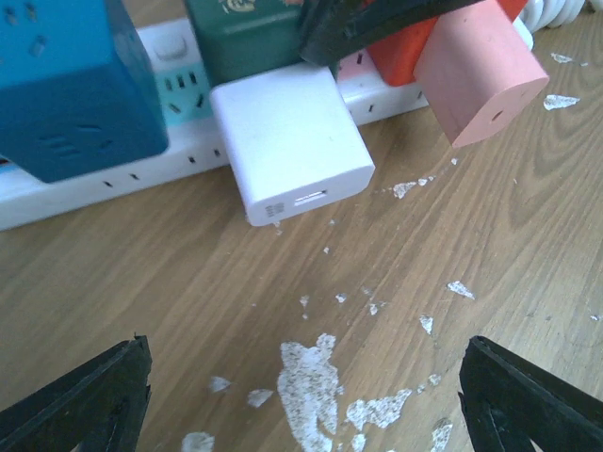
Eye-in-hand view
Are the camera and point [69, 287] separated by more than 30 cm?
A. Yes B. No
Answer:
B
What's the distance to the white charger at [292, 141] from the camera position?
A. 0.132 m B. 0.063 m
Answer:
A
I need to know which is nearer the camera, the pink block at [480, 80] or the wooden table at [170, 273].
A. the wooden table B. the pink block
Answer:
B
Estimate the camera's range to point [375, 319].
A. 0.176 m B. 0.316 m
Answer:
A
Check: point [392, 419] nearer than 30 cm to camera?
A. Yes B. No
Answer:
A
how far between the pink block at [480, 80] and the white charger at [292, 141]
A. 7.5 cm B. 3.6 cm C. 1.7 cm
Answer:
A
